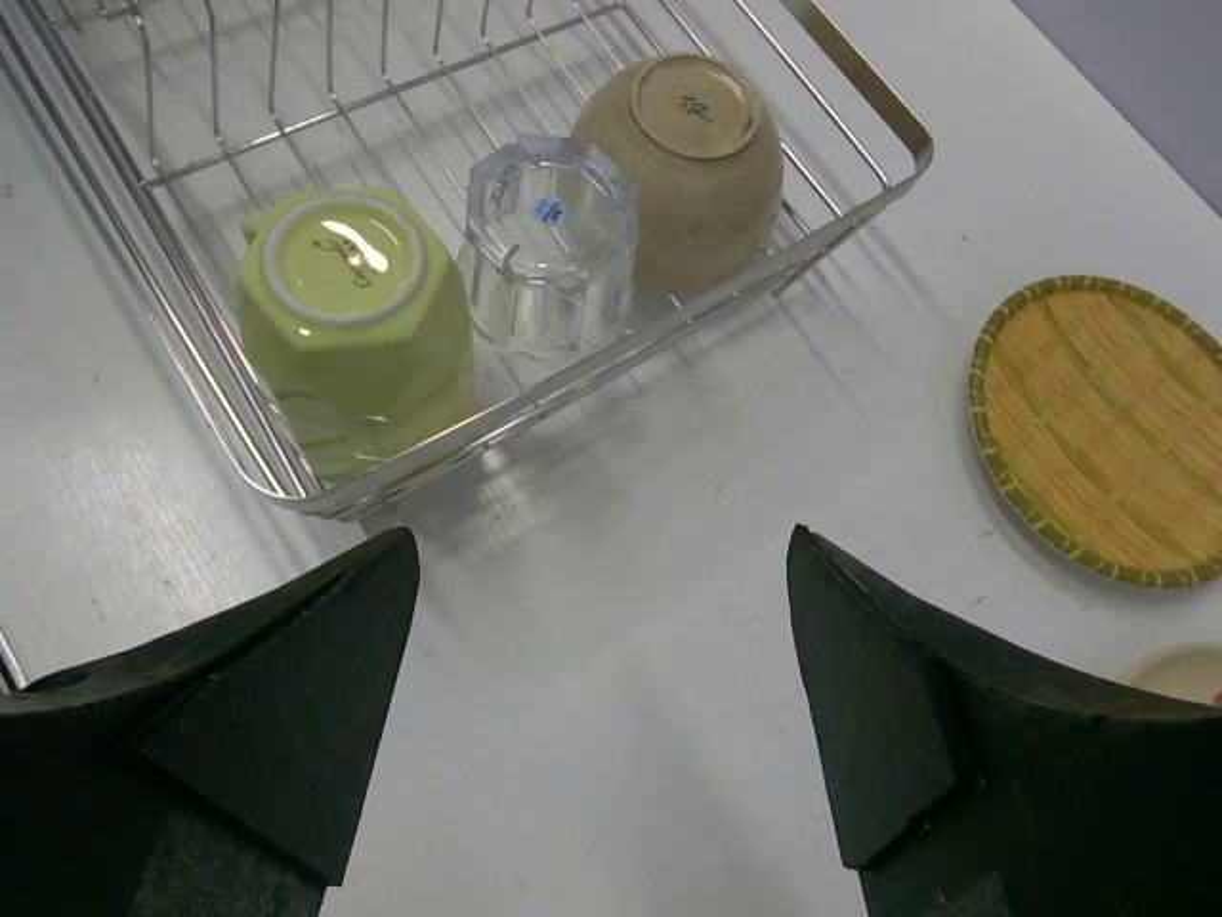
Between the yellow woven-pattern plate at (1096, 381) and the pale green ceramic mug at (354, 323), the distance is 15.8 inches.
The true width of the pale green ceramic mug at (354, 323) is 2.8 inches.
